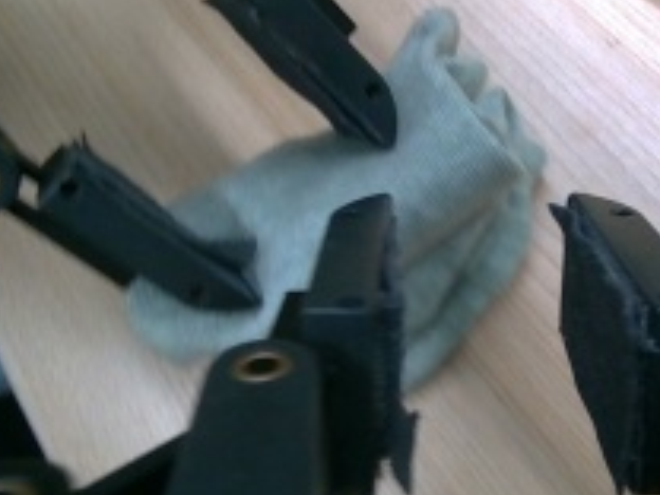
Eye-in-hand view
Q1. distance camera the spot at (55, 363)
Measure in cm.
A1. 17.1 cm

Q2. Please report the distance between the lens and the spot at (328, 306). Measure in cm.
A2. 7.0 cm

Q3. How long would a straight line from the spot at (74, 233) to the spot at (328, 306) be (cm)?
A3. 6.7 cm

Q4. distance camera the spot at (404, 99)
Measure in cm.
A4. 12.6 cm

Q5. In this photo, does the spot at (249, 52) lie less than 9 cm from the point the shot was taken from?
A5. no

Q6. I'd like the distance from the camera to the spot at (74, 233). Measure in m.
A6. 0.121 m

